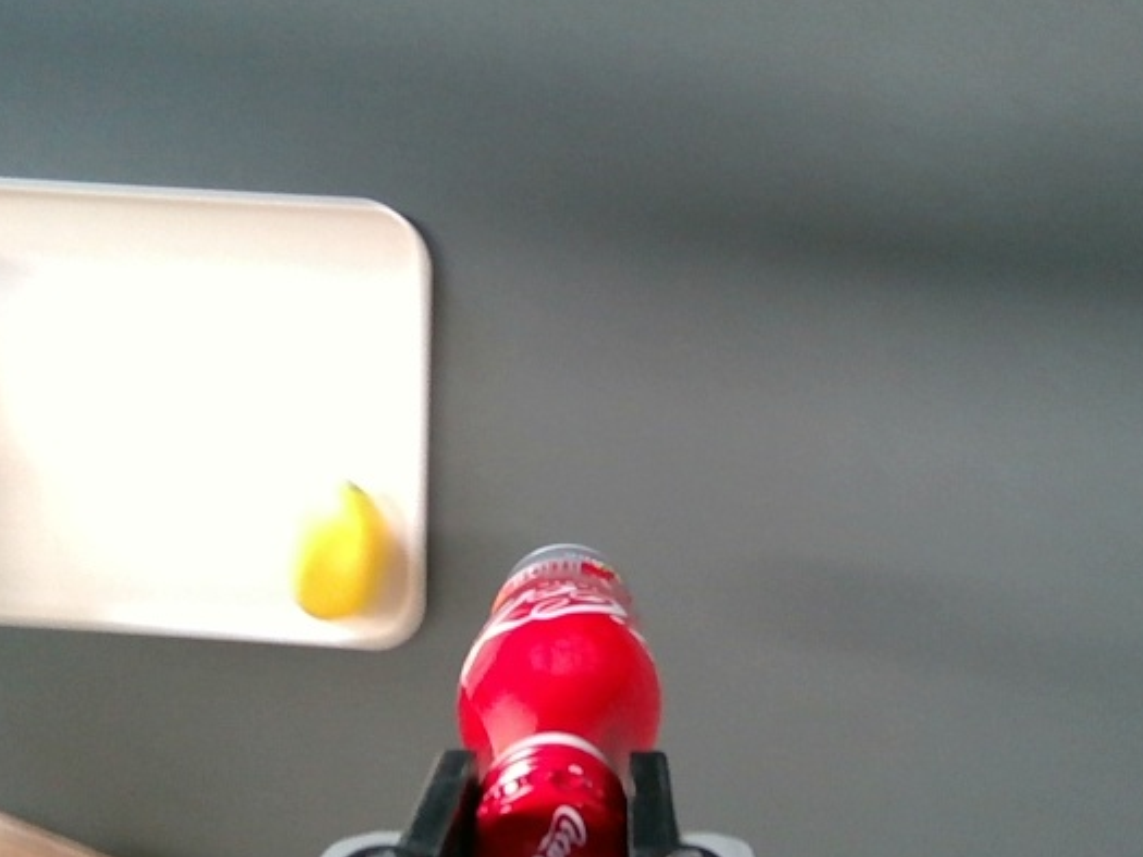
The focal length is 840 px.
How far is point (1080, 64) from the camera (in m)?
0.464
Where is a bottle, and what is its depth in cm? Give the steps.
Position in the image: (558, 697)
Opposite edges: (462, 740), (656, 740)
Span in pixels = 656 − 462 = 194 px
Physical span ≈ 4.0 cm
Depth = focal length × physical span / span in pixels = 840 × 4.0 / 194 = 17.3 cm
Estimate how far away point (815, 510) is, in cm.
51.2
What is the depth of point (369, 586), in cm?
49.2
